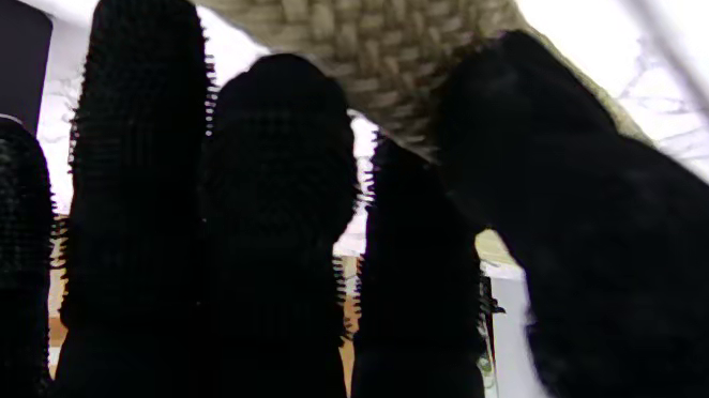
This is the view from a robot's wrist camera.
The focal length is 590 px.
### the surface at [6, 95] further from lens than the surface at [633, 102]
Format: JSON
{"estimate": false}

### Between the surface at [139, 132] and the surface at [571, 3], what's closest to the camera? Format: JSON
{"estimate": "surface at [139, 132]"}

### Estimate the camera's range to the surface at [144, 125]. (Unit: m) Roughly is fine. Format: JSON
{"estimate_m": 0.08}

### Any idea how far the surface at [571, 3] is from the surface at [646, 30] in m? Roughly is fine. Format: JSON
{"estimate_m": 0.04}

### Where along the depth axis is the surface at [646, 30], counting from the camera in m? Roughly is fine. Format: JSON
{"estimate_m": 0.22}

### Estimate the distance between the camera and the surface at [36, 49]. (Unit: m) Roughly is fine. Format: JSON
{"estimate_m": 0.18}

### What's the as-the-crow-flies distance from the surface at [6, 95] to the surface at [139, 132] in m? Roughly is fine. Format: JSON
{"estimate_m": 0.12}

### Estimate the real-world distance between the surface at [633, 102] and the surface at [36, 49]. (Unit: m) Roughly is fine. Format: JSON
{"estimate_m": 0.25}

